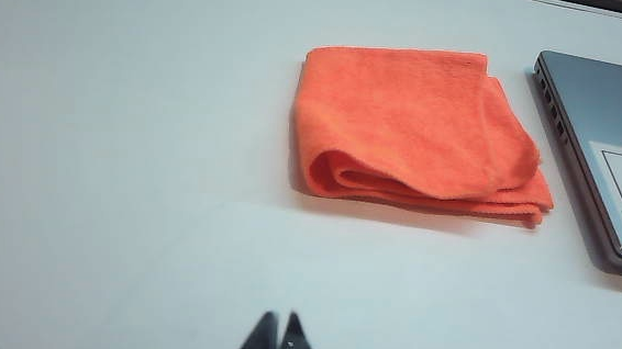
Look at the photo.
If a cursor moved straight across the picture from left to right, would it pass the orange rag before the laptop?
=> Yes
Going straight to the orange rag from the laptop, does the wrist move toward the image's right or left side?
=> Left
